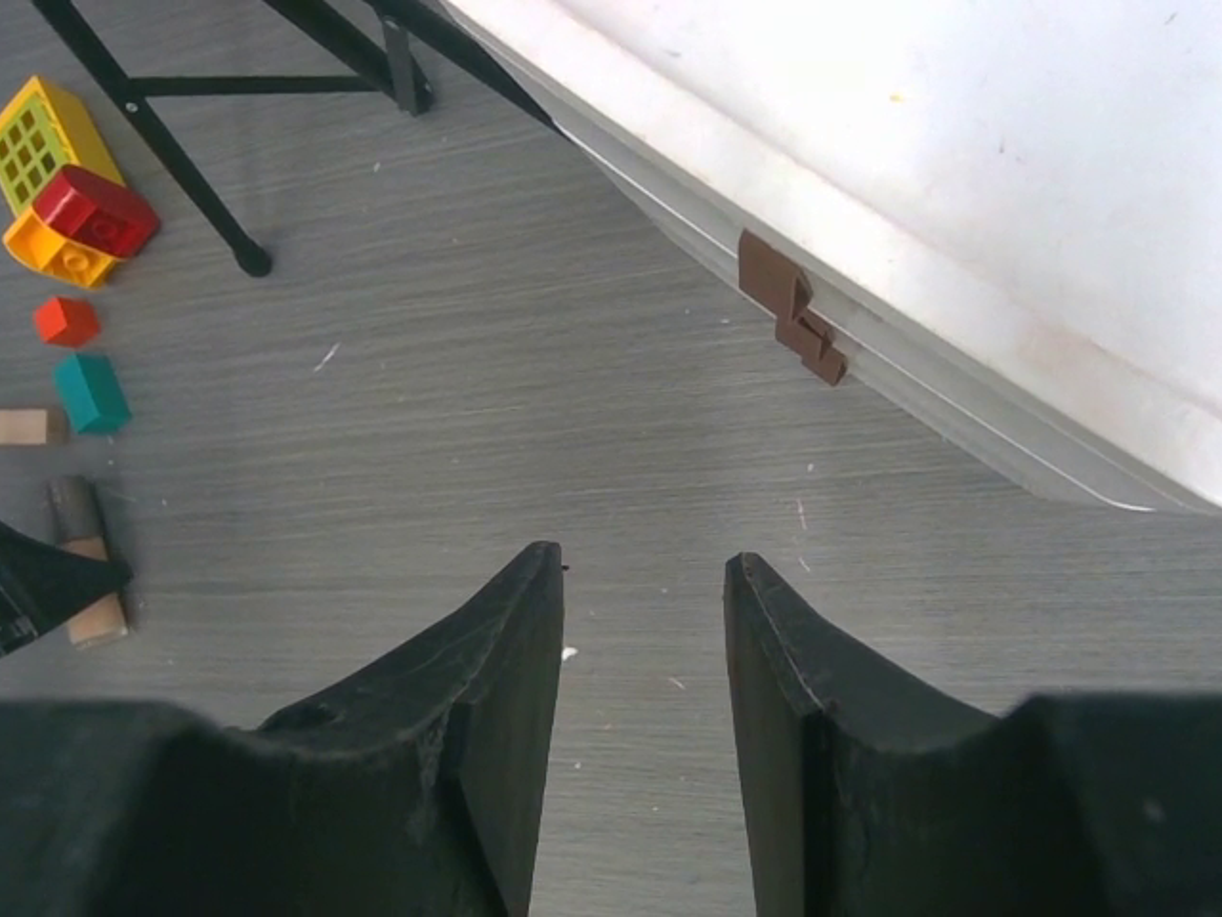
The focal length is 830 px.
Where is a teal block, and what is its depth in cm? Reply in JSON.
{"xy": [84, 377], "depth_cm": 54.8}
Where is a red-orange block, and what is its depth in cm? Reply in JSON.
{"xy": [102, 214], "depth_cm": 52.2}
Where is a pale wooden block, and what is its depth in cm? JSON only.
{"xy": [27, 425], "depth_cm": 57.5}
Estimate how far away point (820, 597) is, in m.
0.429
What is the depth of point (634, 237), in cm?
46.3
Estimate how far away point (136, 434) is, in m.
0.564
